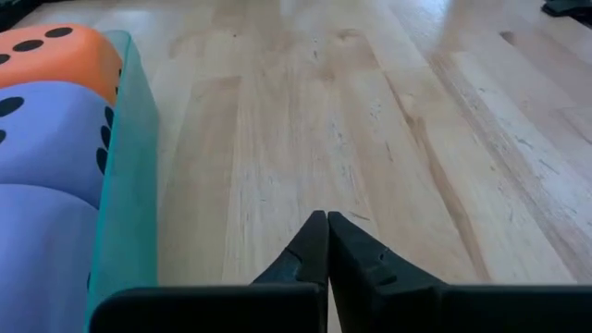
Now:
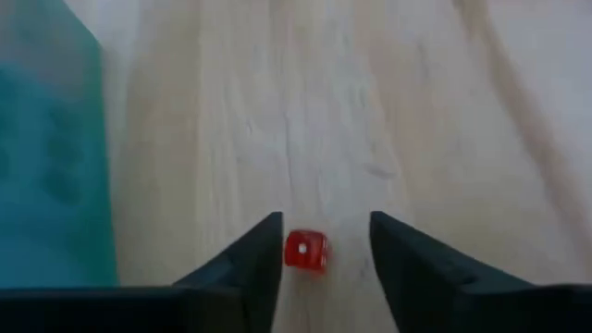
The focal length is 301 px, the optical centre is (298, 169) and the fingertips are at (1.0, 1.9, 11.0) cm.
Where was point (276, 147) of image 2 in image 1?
[289, 195]
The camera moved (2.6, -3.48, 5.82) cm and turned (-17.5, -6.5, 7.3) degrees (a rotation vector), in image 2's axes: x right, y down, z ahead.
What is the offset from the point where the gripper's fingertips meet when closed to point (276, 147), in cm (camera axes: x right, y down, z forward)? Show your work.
Match in image 1: (289, 195)
Lens distortion: small
Corrected for the turn = (289, 195) rotated by (17.5, 6.5, -7.3) degrees = (321, 101)
Disparity in y = 101 − 147 = -46 px
Pixels from centre = 101 − 169 = -68 px
Depth = (focal length × move down − pixels from centre × move ahead) / disparity = (301 × (-3.48) − (-68) × 5.82) / (-46) = (-1047.48 − (-395.76)) / (-46) = -651.72 / (-46) = 14.2 cm
Right of the camera = (x − centre x) × depth / focal length = (276 − 298) × 14.2 / 301 = -1.0 cm
Down from the camera = (y − centre y) × depth / focal length = (147 − 169) × 14.2 / 301 = -1.0 cm
Offset = (right, down, depth) − fingertips = (-1.0, -1.0, 14.2) − (1.0, 1.9, 11.0) = (-2.0, -2.9, 3.2) cm
If I closed now, would that point be between the fingertips? no
